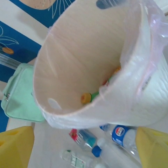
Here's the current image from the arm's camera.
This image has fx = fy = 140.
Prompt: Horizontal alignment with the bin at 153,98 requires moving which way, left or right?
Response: Right.

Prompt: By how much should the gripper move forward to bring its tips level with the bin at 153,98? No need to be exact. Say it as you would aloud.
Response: Fifteen centimetres.

